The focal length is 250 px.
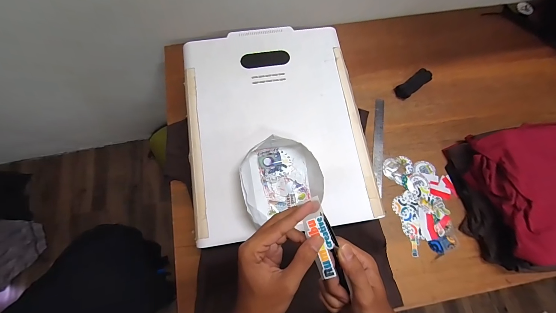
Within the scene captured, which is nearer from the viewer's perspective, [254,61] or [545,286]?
[254,61]

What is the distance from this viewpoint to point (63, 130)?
4.868ft

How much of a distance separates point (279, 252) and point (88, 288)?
1.171 meters

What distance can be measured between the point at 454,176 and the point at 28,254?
200.8 cm

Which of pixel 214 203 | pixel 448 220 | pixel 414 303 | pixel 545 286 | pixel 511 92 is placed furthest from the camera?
pixel 545 286

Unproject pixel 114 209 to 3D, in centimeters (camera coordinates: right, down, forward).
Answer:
(-97.3, 31.4, 151.0)

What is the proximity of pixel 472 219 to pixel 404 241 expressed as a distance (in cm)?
19.1

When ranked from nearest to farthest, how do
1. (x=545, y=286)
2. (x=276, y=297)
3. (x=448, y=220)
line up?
(x=276, y=297), (x=448, y=220), (x=545, y=286)

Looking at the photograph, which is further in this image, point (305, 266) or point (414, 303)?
point (414, 303)

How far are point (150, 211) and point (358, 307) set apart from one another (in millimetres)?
1418

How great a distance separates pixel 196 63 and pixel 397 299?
771 mm

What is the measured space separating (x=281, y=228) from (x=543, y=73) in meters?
1.090

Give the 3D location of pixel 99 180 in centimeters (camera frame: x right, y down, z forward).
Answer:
(-107.2, 14.5, 152.6)

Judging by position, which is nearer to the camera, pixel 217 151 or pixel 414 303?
pixel 217 151

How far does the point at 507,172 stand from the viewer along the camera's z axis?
61.6 cm

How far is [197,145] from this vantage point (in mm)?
576

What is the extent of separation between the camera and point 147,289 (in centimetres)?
122.1

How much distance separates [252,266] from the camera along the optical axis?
28.4 centimetres

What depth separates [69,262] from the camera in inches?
39.85

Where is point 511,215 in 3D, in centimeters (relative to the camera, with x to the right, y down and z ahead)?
(55.3, 13.8, 60.3)

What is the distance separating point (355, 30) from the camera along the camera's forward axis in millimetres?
877

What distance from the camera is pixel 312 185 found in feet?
1.767

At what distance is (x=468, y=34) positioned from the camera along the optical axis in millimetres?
909
